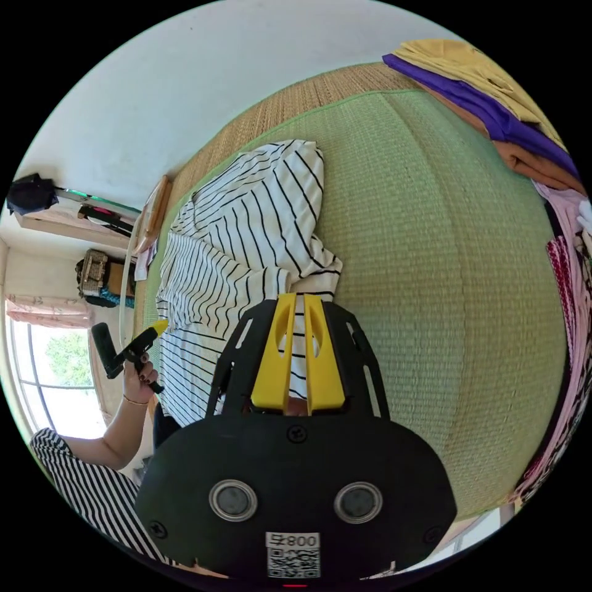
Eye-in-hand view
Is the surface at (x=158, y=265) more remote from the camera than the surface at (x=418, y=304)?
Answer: Yes.
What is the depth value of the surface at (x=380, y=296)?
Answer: 17.9cm.
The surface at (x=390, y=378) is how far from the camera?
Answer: 16.3cm.
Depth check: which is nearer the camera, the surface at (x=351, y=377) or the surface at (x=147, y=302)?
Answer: The surface at (x=351, y=377).
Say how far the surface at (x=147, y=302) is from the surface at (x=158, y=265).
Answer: 23.8cm.
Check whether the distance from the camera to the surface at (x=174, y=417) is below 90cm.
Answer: Yes.
